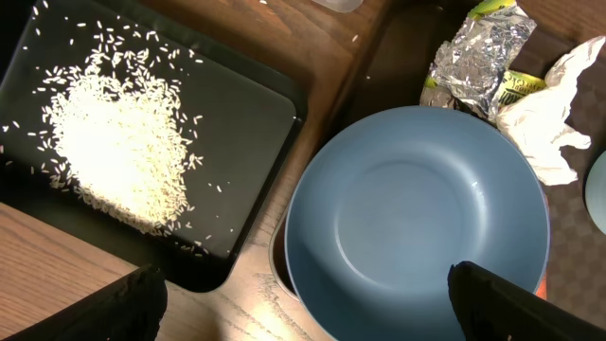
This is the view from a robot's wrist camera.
proximity winner the spot at x=124, y=217 vs the spot at x=530, y=182 - the spot at x=530, y=182
camera-to-spot at x=434, y=17 distance - 268 millimeters
distance camera to the spot at x=543, y=308 - 64 millimeters
measured depth of the spot at x=251, y=204 - 278 millimeters
the spot at x=65, y=84 camera depth - 269 millimeters
the spot at x=418, y=46 z-depth - 270 millimeters
